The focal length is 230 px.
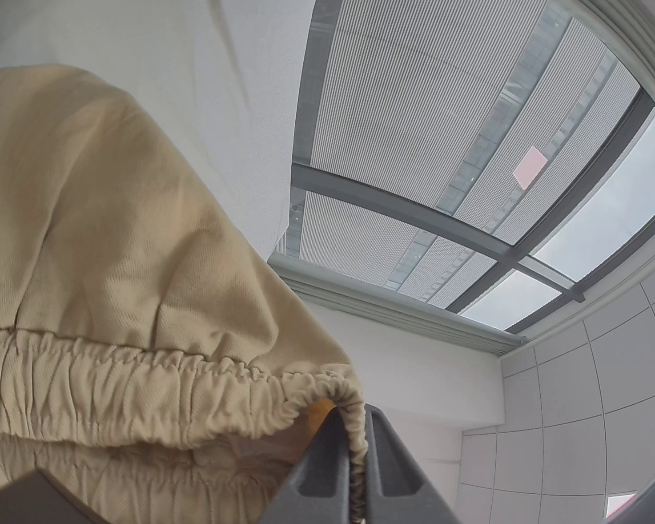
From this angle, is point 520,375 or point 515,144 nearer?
point 515,144

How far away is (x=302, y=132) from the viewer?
126.4 centimetres

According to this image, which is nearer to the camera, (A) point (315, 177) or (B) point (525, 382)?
(A) point (315, 177)

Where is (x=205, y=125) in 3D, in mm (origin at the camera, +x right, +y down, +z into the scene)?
(-308, -345, 506)

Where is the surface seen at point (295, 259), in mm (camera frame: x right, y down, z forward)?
(-265, -26, 1886)

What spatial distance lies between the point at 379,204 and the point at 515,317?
1899 millimetres

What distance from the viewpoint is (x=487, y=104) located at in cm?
84.5

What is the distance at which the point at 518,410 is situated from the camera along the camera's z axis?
152.3 cm

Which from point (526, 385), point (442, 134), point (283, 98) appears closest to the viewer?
point (283, 98)

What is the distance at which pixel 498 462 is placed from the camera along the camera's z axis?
4.544ft

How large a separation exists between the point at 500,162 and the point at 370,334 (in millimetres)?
1708

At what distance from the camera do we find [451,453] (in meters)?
1.90

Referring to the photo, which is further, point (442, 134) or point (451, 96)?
point (442, 134)

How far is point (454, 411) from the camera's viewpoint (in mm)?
1679

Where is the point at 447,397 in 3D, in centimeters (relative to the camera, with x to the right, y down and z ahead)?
(111.7, 126.6, 175.5)

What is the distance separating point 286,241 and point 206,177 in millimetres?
1235

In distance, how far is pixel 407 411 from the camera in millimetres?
1663

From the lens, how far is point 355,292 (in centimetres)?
186.6

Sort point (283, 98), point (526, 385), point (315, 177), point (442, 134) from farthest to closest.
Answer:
point (526, 385)
point (315, 177)
point (442, 134)
point (283, 98)

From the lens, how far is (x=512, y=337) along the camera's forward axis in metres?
1.85

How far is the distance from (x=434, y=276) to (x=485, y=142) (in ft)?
3.44

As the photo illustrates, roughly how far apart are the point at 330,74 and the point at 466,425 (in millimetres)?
3130

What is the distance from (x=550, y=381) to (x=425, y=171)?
214.6 cm
